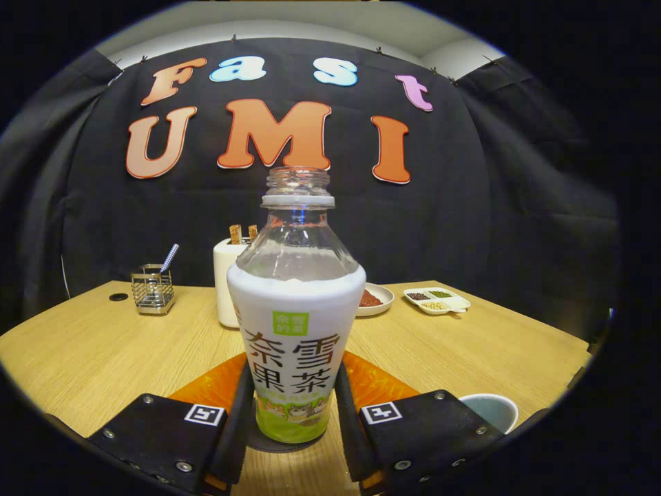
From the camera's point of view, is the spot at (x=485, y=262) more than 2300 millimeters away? no
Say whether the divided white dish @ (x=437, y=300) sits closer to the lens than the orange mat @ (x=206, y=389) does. no
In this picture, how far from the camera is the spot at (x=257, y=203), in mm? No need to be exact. around 605 millimeters
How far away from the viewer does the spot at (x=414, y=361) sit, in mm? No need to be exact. around 276 millimeters
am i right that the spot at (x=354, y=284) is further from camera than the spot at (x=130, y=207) no
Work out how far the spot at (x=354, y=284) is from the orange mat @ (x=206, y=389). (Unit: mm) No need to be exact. around 94 millimeters
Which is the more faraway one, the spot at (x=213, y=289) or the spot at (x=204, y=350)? the spot at (x=213, y=289)
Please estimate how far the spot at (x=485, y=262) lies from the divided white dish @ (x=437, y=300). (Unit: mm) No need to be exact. around 690 millimeters
